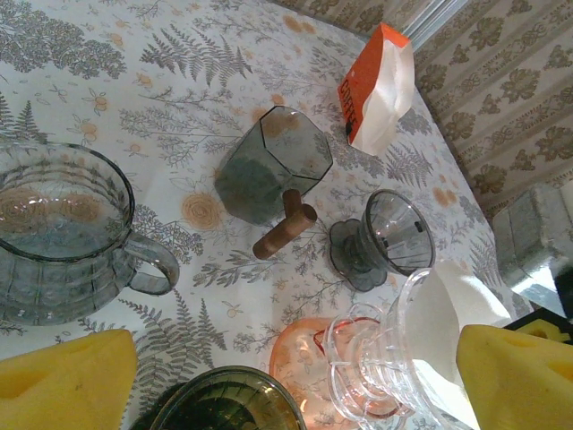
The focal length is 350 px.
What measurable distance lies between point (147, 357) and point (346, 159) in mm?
380

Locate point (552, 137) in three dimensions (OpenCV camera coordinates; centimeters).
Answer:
(50.3, -14.9, 65.9)

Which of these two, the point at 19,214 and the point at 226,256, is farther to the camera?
the point at 226,256

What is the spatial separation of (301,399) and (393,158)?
429 millimetres

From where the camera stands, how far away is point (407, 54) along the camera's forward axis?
1.660ft

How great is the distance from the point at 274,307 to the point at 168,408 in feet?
0.552

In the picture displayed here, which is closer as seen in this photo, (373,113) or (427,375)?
(427,375)

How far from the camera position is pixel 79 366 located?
7.1 cm

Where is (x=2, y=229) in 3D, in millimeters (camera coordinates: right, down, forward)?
(-206, 10, 248)

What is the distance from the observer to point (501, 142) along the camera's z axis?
28.77 inches

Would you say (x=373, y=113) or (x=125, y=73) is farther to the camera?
(x=373, y=113)

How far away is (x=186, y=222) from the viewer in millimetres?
336

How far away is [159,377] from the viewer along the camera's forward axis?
26.6cm

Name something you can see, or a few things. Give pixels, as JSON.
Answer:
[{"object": "clear ribbed glass jug", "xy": [59, 233]}, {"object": "smoky-grey glass cup", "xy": [269, 166]}, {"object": "small grey dripper", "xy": [385, 237]}]

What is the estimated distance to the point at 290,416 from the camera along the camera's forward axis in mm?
228

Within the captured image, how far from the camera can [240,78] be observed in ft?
1.550

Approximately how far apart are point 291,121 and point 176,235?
15.4 cm

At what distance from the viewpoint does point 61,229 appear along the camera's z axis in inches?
10.70
